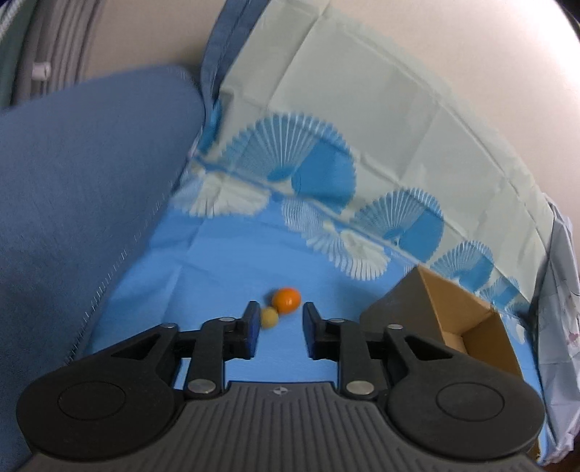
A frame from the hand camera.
**I need to know which of the surface at (x=331, y=184) and the surface at (x=353, y=73) is farther from the camera.**
Looking at the surface at (x=331, y=184) and the surface at (x=353, y=73), the one further back is the surface at (x=331, y=184).

**depth check: the surface at (x=214, y=75) vs the surface at (x=507, y=162), which is farther**
When the surface at (x=214, y=75) and the surface at (x=507, y=162) are compared by camera distance, the farther is the surface at (x=507, y=162).

**The surface at (x=366, y=177) is how far from the camera in cm?**
The image puts the surface at (x=366, y=177) at a depth of 53.0 cm.

**Depth reading at the surface at (x=162, y=158) in cm?**
Measured from the camera, the surface at (x=162, y=158) is 28.8 cm away.

**Range to the surface at (x=276, y=105) in cm?**
In this image, the depth of the surface at (x=276, y=105) is roughly 44.2 cm.

